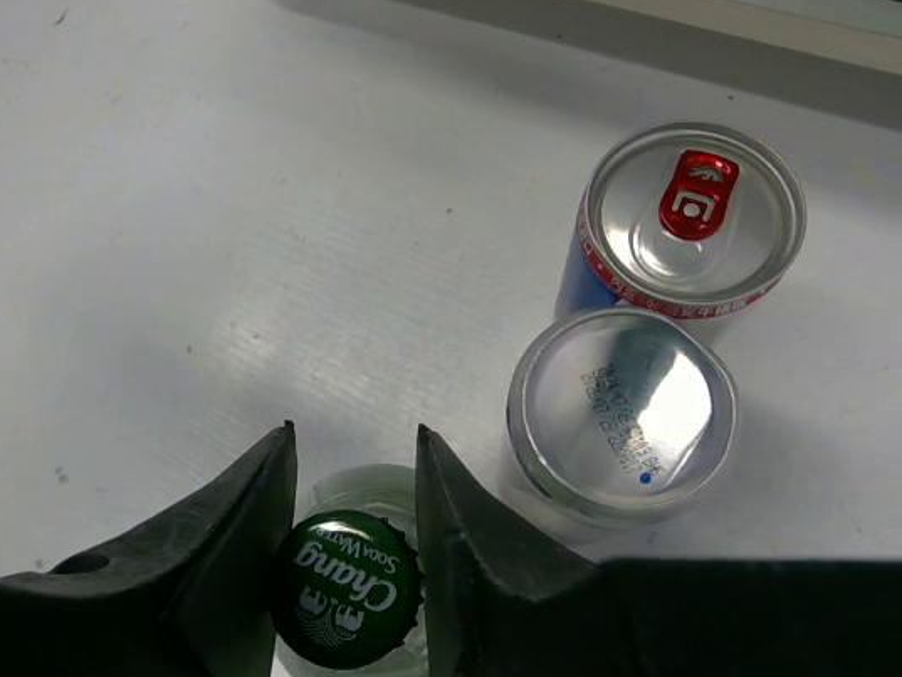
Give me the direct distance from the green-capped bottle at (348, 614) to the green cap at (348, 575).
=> 0.006 m
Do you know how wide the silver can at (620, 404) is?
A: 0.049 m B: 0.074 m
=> A
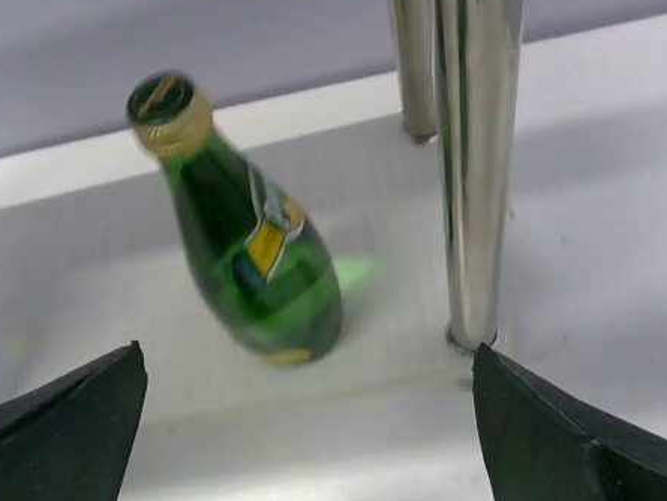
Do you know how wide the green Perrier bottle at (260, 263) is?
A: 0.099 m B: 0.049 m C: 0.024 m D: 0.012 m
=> B
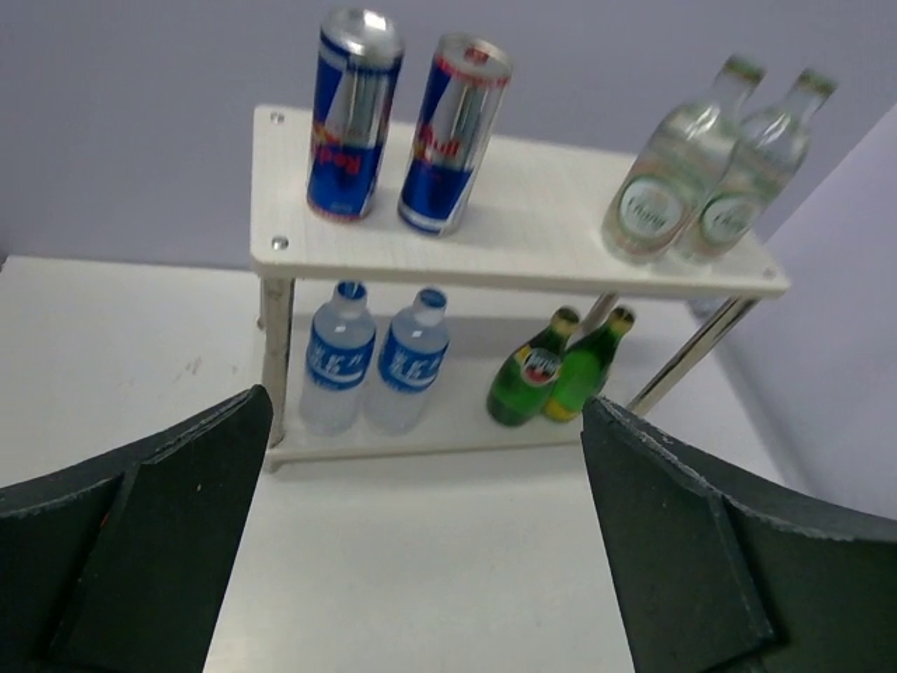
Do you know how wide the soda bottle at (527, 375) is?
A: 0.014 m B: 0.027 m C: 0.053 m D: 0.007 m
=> C
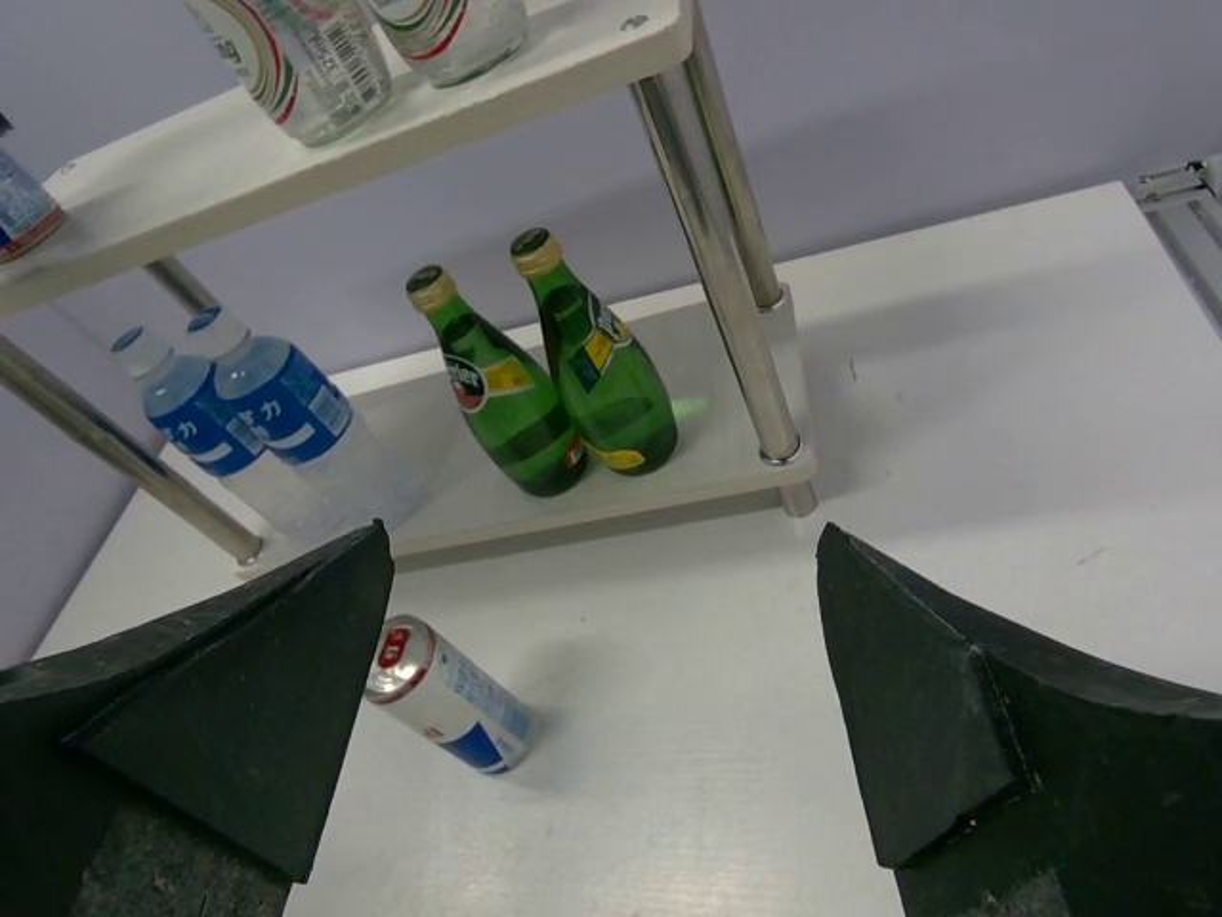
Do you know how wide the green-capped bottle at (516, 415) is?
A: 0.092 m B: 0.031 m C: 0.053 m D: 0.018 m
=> C
